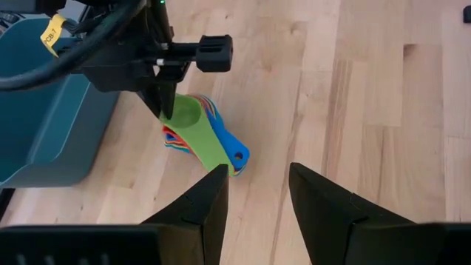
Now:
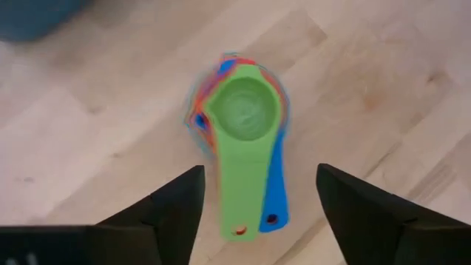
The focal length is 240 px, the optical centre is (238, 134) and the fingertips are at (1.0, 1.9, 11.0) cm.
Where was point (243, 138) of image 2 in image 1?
[190, 124]
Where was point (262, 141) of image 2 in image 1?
[202, 121]
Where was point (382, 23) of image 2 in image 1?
[244, 29]
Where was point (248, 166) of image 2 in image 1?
[201, 136]
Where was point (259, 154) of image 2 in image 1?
[203, 126]
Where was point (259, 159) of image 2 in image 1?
[204, 129]
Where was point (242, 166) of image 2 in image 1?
[199, 138]
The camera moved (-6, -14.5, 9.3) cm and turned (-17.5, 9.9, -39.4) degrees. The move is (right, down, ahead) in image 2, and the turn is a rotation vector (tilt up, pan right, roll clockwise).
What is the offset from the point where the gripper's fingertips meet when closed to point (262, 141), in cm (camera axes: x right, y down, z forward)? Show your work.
Match in image 1: (202, 121)
Lens distortion: small
With the camera's turn undone = (202, 121) rotated by (17.5, -9.9, 39.4) degrees = (202, 10)
Parallax in y = 10 − 141 = -131 px
Pixels from centre = 10 − 134 = -124 px
Depth = (focal length × move down − pixels from centre × move ahead) / parallax = (240 × (-14.5) − (-124) × 9.3) / (-131) = (-3480 − (-1153.2)) / (-131) = -2326.8 / (-131) = 17.8 cm
Right of the camera = (x − centre x) × depth / focal length = (262 − 238) × 17.8 / 240 = 1.8 cm
Down from the camera = (y − centre y) × depth / focal length = (141 − 134) × 17.8 / 240 = 0.5 cm
Offset = (right, down, depth) − fingertips = (1.8, 0.5, 17.8) − (1.0, 1.9, 11.0) = (0.8, -1.4, 6.8) cm
Between the fingers? no
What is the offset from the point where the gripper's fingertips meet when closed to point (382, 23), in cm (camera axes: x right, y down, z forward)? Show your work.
Match in image 1: (244, 29)
Lens distortion: small
With the camera's turn undone = (244, 29) rotated by (17.5, -9.9, 39.4) degrees = (307, -46)
Parallax in x = 307 − 382 = -75 px
Pixels from centre = 307 − 238 = 69 px
Depth = (focal length × move right − pixels from centre × move ahead) / parallax = (240 × (-6) − 69 × 9.3) / (-75) = (-1440 − 641.7) / (-75) = -2081.7 / (-75) = 27.8 cm
Right of the camera ≈ 16.9 cm
Down from the camera ≈ -13.0 cm
Offset = (right, down, depth) − fingertips = (16.9, -13.0, 27.8) − (1.0, 1.9, 11.0) = (15.9, -14.9, 16.8) cm
Between the fingers? no
